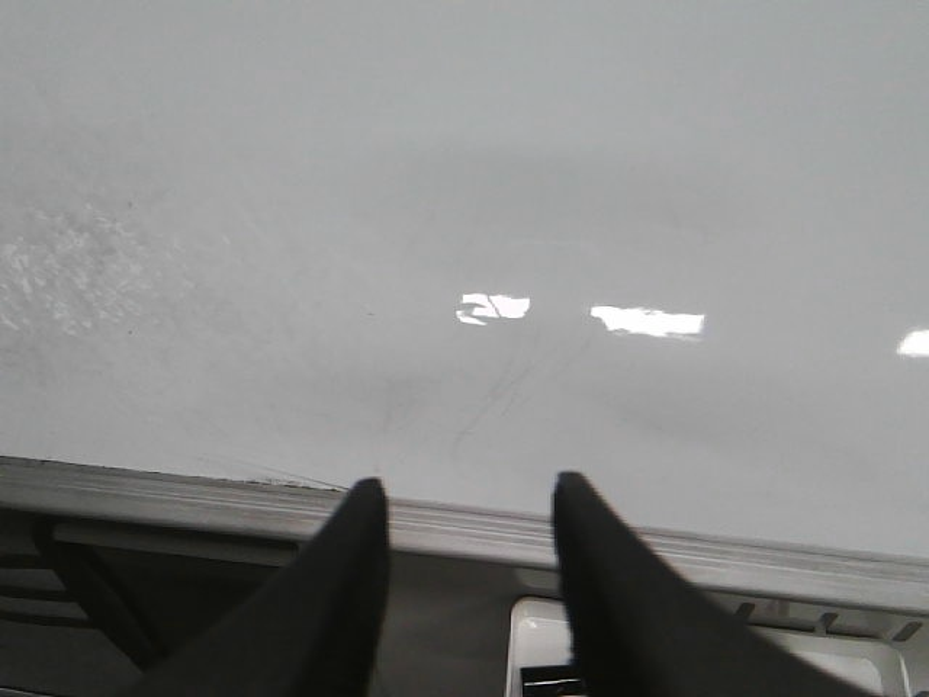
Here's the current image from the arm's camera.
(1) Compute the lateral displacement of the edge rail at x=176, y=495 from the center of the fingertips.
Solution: 11.2 centimeters to the left
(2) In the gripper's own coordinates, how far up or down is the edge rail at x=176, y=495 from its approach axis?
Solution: 8.5 centimeters down
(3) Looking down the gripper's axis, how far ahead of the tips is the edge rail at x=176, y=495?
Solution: 14.0 centimeters
